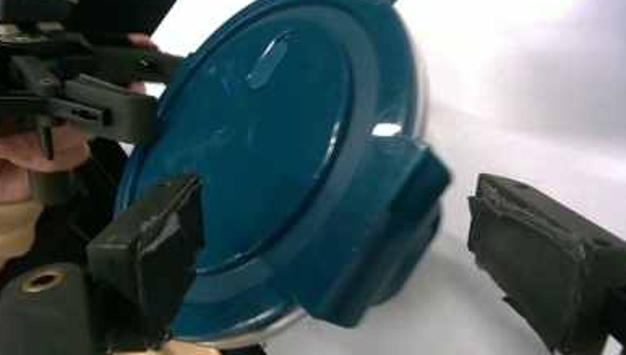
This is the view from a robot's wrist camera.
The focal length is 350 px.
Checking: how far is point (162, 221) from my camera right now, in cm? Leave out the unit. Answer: 7.2
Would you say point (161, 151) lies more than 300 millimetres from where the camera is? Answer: nope
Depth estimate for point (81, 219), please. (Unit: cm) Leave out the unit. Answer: 38.2
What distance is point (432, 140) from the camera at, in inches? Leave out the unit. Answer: 6.5
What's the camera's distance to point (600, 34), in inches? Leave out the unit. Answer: 5.5
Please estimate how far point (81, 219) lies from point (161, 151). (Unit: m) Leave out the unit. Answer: 0.293
